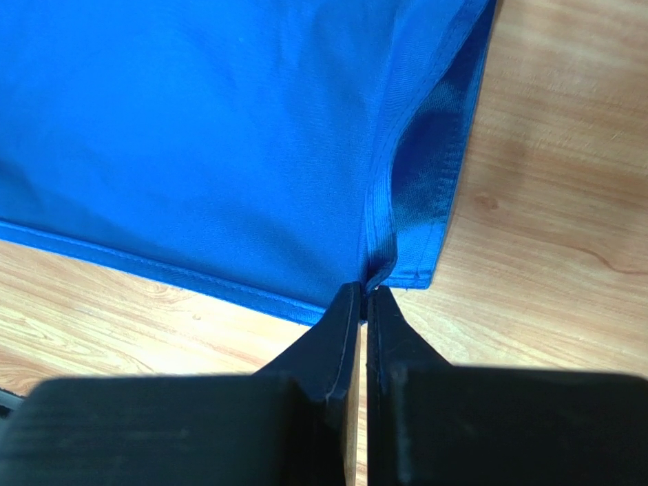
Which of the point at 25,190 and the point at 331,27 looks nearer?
the point at 331,27

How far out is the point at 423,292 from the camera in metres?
0.21

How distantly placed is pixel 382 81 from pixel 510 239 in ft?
0.27

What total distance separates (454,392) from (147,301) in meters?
0.27

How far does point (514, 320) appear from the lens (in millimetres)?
197

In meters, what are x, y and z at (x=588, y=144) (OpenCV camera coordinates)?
(0.097, -0.036, 0.153)

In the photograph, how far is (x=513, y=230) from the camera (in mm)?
178

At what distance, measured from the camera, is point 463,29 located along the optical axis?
5.79 inches

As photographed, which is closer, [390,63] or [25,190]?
[390,63]

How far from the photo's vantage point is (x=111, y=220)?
24.7 cm

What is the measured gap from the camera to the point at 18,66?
0.719ft

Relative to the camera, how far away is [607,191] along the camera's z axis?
158 millimetres

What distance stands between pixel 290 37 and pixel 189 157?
0.248 ft

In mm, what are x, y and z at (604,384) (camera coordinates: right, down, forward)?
(21, 11, 31)

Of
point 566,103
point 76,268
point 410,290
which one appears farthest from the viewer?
point 76,268

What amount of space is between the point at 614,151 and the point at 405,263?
0.304 feet

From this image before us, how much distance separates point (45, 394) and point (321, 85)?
0.521ft

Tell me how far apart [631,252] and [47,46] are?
265 mm

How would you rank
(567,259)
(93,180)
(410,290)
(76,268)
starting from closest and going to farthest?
(567,259), (410,290), (93,180), (76,268)

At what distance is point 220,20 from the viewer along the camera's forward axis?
0.18 meters

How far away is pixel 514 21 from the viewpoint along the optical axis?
144 mm

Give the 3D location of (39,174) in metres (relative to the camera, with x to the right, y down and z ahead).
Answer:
(-0.150, -0.036, 0.248)

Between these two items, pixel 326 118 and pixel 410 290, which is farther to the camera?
pixel 410 290
